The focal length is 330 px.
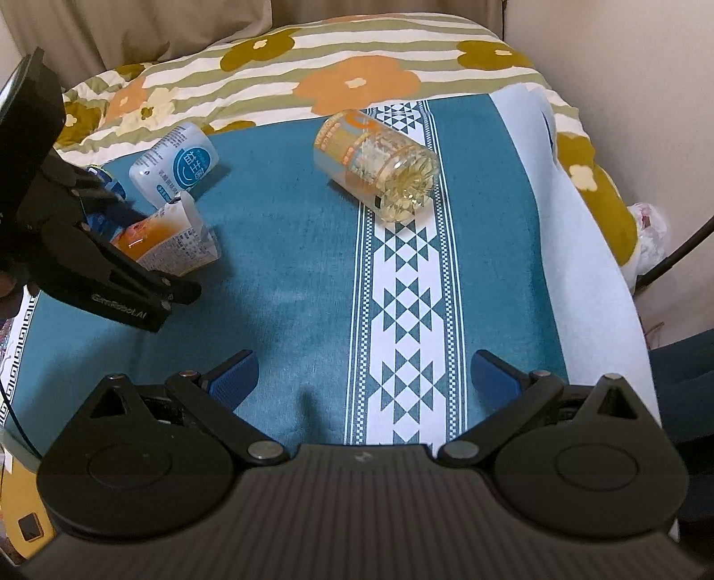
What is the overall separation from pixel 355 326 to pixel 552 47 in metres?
1.044

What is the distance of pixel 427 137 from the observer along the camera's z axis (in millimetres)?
291

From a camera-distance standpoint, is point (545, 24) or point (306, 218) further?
point (545, 24)

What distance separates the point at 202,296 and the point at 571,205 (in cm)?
26.1

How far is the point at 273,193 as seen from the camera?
276mm

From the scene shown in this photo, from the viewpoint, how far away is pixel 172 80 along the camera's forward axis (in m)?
0.865

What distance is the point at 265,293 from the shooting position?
0.228 m

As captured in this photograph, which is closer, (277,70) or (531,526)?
(531,526)

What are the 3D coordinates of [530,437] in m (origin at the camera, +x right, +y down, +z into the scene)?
(0.035, 0.033, 0.056)

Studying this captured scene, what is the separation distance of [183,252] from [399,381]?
0.164m

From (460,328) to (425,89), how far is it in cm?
62.4

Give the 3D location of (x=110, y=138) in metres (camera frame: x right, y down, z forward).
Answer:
(-0.791, -0.434, 0.756)

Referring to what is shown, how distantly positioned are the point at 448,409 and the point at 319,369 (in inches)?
3.21

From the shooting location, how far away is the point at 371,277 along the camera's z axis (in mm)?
225

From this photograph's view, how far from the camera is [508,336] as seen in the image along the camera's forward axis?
19.2 centimetres

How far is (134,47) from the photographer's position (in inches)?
38.96

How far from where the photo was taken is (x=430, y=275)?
0.221m

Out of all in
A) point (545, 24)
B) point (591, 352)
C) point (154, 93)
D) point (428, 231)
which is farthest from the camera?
point (154, 93)

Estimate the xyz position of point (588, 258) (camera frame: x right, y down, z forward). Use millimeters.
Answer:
(123, -10, 151)

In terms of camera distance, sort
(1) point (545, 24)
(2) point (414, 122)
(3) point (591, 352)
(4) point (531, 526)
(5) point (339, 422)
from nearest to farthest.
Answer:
(4) point (531, 526), (3) point (591, 352), (5) point (339, 422), (2) point (414, 122), (1) point (545, 24)

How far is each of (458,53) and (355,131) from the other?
0.754 m

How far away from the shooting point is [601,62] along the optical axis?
1.683 feet

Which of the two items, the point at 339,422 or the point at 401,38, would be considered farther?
the point at 401,38
